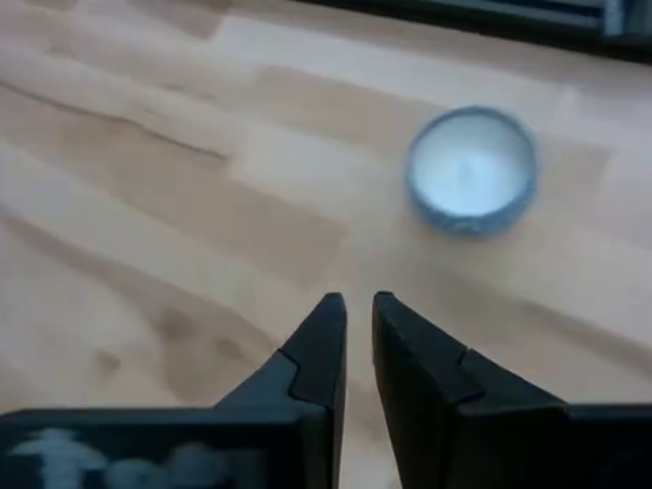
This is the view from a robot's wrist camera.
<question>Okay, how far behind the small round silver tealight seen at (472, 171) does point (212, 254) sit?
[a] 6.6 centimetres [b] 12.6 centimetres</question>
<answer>a</answer>
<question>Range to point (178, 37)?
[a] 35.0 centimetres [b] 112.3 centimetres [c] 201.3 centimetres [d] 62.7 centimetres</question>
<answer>a</answer>
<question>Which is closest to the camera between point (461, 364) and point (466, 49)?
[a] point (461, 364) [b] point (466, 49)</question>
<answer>a</answer>
